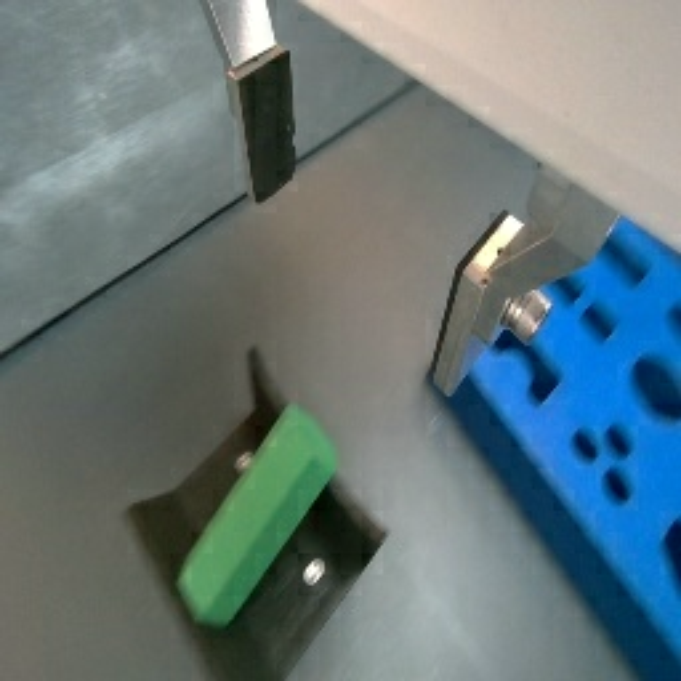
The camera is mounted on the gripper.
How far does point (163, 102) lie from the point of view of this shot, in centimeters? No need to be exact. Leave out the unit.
37

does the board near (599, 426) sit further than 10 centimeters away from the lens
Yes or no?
Yes

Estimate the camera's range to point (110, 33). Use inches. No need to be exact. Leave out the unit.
13

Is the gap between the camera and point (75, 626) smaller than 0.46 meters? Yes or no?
Yes

